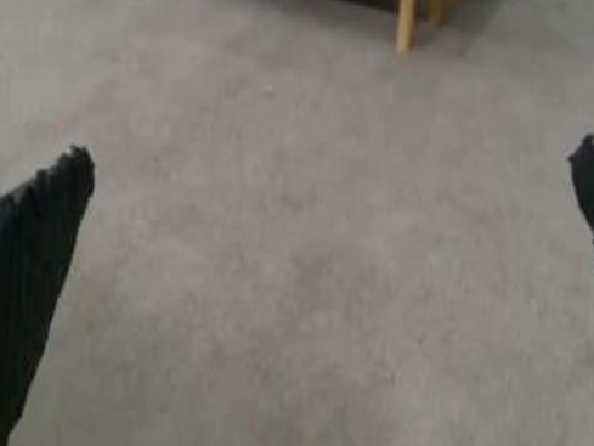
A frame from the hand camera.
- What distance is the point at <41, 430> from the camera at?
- 31.0 inches
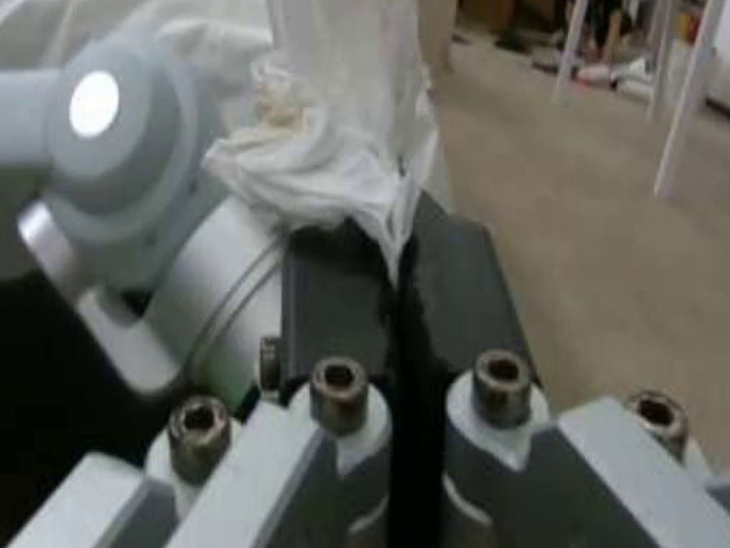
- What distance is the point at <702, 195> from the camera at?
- 113.0 inches
